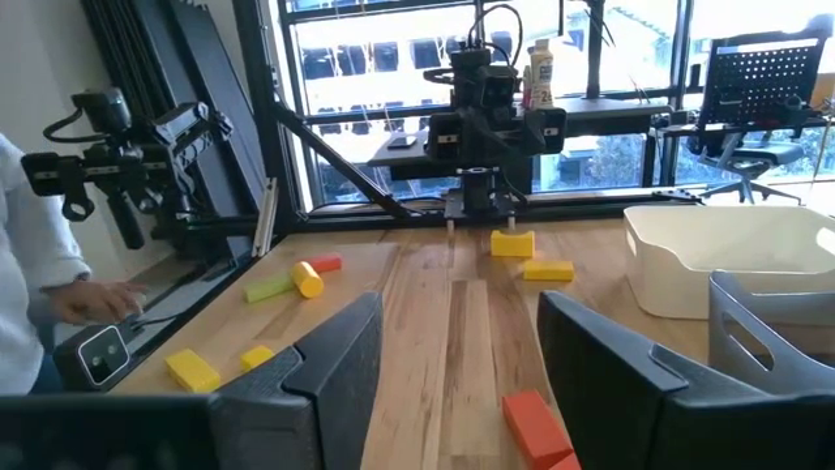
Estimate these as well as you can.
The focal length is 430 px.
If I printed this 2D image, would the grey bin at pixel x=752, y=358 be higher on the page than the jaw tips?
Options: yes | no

no

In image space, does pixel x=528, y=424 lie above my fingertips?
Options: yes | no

no

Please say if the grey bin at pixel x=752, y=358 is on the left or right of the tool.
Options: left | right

right

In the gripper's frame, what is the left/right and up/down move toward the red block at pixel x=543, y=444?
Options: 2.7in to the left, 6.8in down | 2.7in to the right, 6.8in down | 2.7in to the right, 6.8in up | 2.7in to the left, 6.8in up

2.7in to the right, 6.8in down

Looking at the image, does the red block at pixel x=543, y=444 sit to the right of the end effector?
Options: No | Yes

Yes

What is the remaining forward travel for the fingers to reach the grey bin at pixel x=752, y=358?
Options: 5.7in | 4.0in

5.7in

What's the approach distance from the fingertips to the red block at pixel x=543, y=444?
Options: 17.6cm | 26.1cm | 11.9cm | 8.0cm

11.9cm

